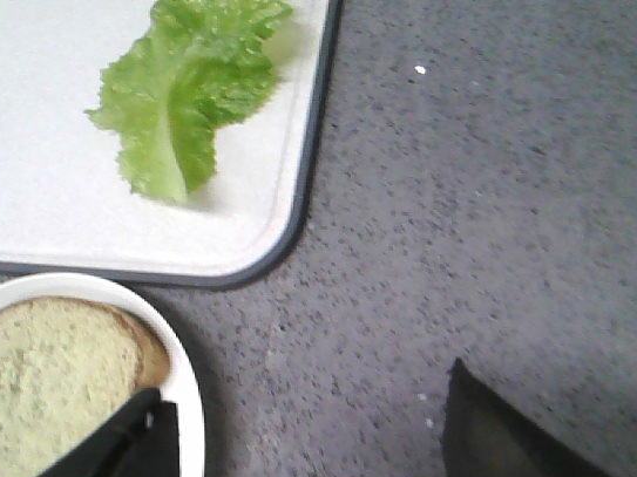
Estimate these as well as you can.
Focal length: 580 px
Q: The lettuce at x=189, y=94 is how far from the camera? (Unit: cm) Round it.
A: 33
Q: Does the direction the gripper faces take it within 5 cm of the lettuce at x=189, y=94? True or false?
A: false
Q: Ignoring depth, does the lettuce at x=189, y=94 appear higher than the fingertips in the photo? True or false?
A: true
